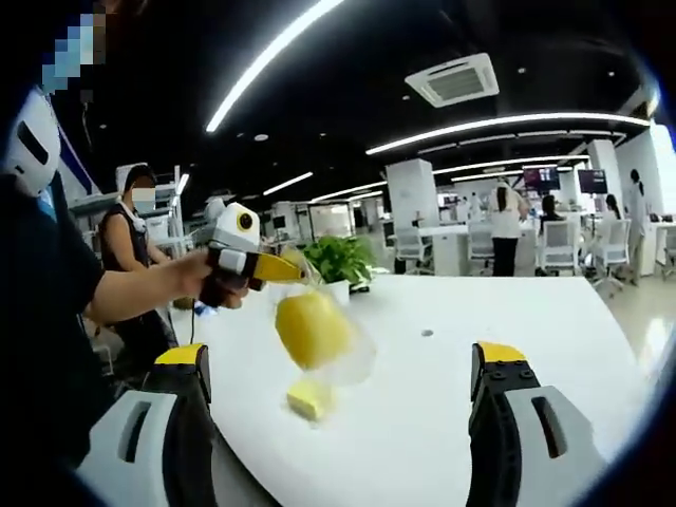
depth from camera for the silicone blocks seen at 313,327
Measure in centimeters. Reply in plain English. The silicone blocks seen at 313,327 has a depth from the camera of 18.7 centimeters.
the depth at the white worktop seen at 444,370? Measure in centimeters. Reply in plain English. Measured from the camera, the white worktop seen at 444,370 is 42.9 centimeters away.
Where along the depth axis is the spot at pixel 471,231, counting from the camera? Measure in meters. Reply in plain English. Measured from the camera, the spot at pixel 471,231 is 2.850 meters away.
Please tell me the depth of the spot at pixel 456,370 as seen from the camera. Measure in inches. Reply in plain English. Measured from the camera, the spot at pixel 456,370 is 16.3 inches away.
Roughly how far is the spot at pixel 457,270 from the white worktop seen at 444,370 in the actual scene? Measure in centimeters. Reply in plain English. The distance of the spot at pixel 457,270 from the white worktop seen at 444,370 is about 289.6 centimeters.
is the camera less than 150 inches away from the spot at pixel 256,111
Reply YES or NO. YES
